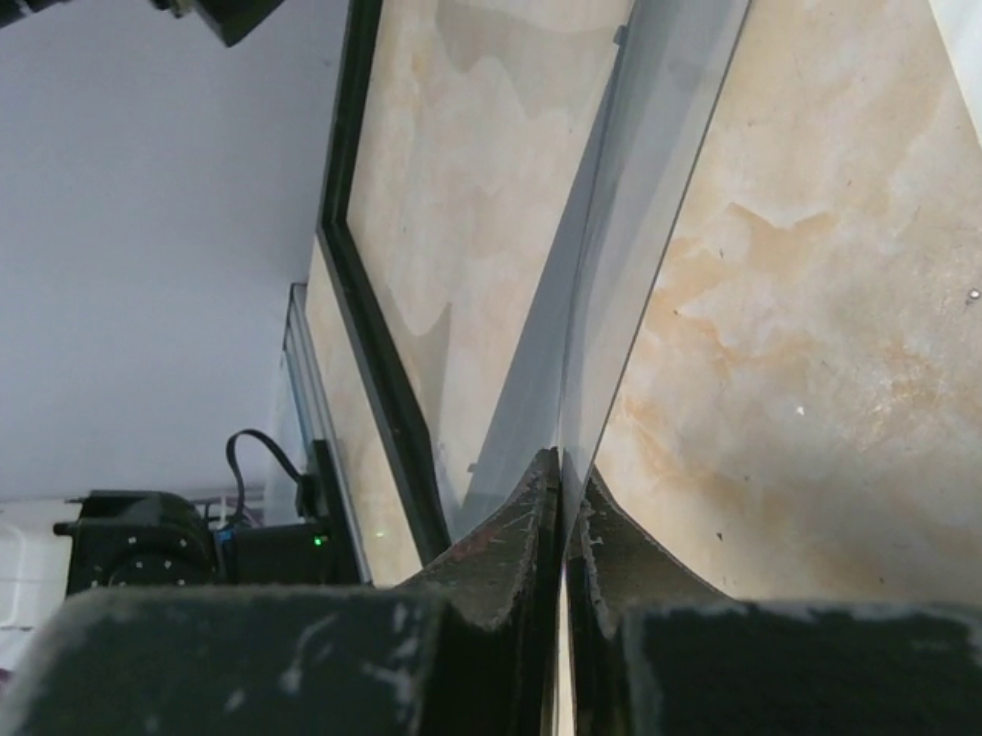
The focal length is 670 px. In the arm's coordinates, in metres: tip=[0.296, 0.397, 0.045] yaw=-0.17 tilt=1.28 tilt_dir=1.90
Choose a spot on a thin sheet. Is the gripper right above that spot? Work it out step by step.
Thin sheet: at (629, 200)
Spot straight below the gripper: (665, 463)
Gap right in the picture ≈ -0.008 m
Gap up in the picture ≈ 0.070 m
Picture right, in the arm's axes = (cos(yaw), sin(yaw)) = (cos(-0.17), sin(-0.17)) = (0.986, -0.169)
Picture up, in the arm's axes = (-sin(yaw), cos(yaw)) = (0.169, 0.986)
Move = gap right · picture right + gap up · picture up = -0.008 · (0.986, -0.169) + 0.070 · (0.169, 0.986) = (0.004, 0.070) m
New position = tip + move = (0.296, 0.397) + (0.004, 0.070) = (0.300, 0.467) m
Length of the move = √(0.004² + 0.070²) = 0.070 m
Lined up (within 0.02 m)? 0.070 ≥ 0.02, so no
